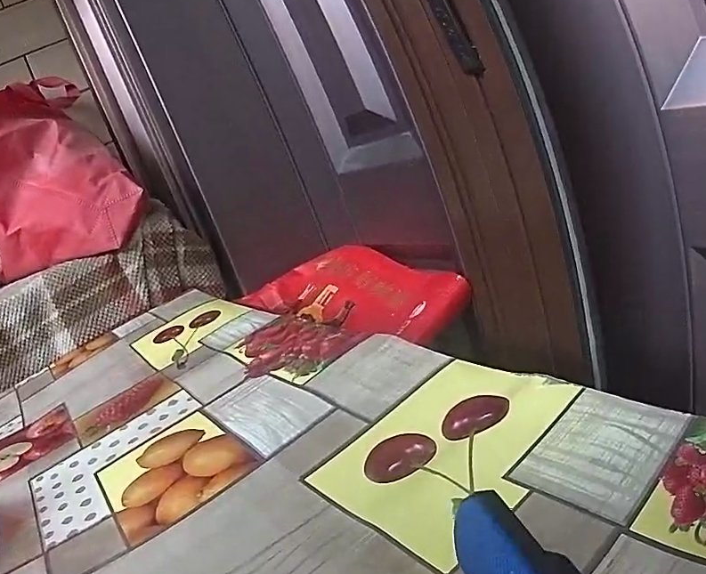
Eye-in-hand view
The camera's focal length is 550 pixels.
What is the distance between the camera and point x=509, y=258? -> 438 mm
Does the camera see point x=401, y=480 from a shorter distance than point x=661, y=129? True or false? -> True
How far is point x=661, y=129 away from point x=509, y=258? -> 177 mm
I'd like the distance from the camera to point x=188, y=550. -> 257 mm
Is point x=602, y=569 or point x=110, y=429 the nearer one? -> Point x=602, y=569
